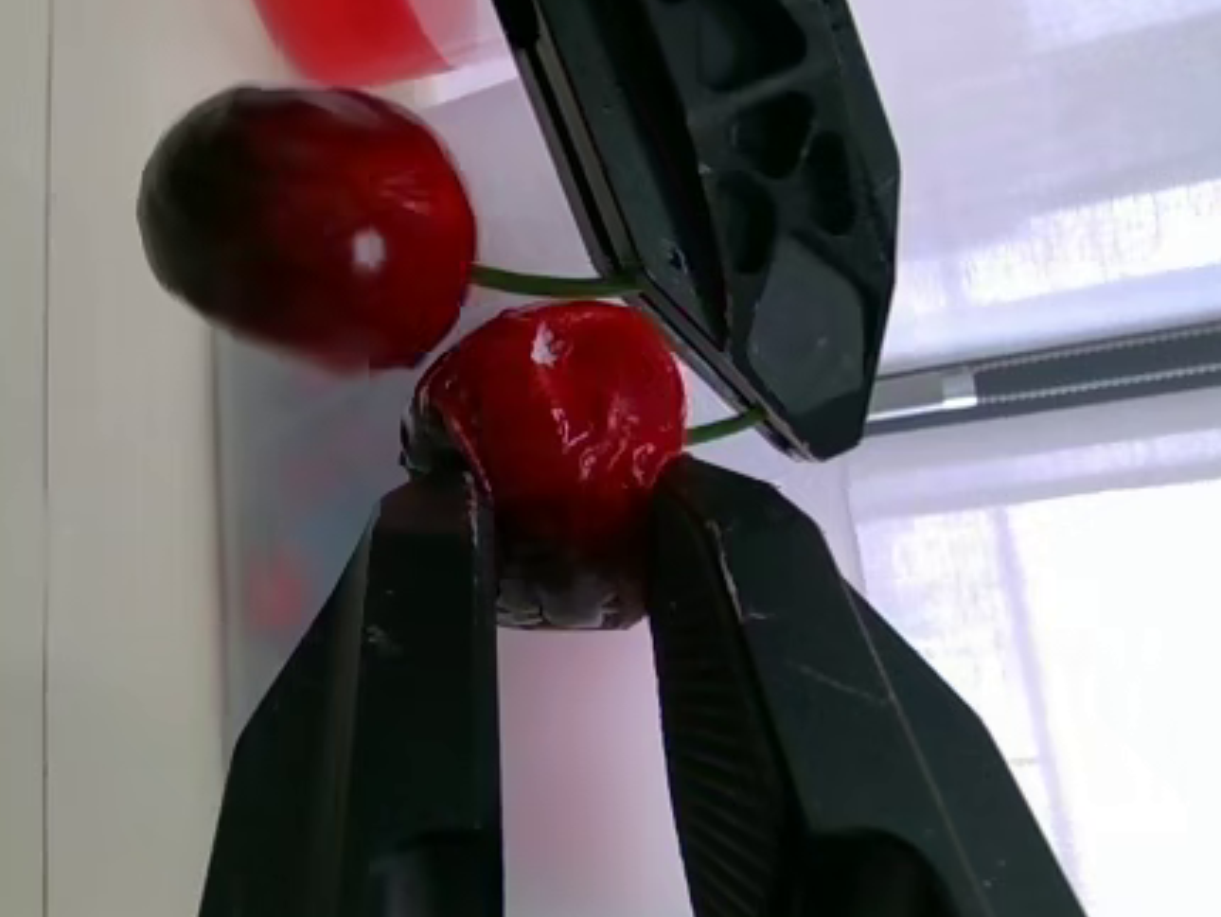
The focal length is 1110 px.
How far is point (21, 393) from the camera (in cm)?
33.4
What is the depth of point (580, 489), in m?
0.094
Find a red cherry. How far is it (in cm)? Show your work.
Location: (305, 214)
Edge pixels: (154, 155), (466, 277)
Apparent size = √((466 - 154)² + (277 - 155)²) = 335 px
True size ≈ 3.2 cm
Depth = focal length · true size / apparent size = 1110 · 3.2 / 335 = 10.6 cm
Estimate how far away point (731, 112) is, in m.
0.098
